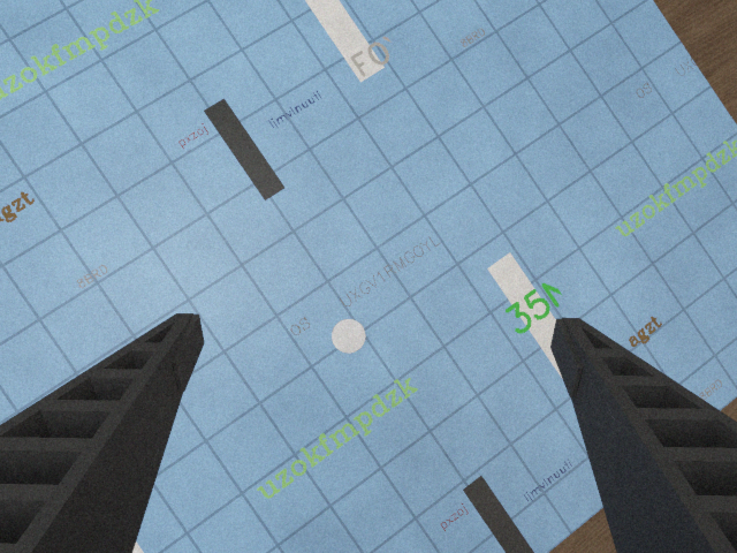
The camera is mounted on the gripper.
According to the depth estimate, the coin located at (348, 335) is 31 cm from the camera.
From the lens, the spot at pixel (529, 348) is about 33 cm away.
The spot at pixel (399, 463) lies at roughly 32 cm from the camera.
